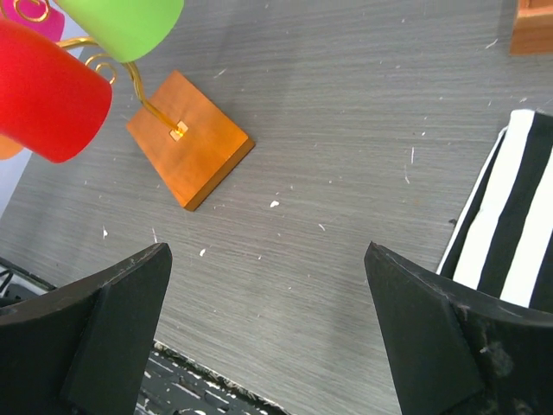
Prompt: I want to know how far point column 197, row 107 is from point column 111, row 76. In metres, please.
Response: 0.287

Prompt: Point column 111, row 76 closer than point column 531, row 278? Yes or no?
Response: no

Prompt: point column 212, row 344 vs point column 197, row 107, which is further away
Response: point column 197, row 107

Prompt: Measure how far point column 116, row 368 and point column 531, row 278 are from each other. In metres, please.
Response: 0.288

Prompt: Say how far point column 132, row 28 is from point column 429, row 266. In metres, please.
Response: 0.310

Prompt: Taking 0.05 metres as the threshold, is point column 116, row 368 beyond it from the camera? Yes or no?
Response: yes

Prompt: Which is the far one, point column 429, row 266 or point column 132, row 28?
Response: point column 429, row 266

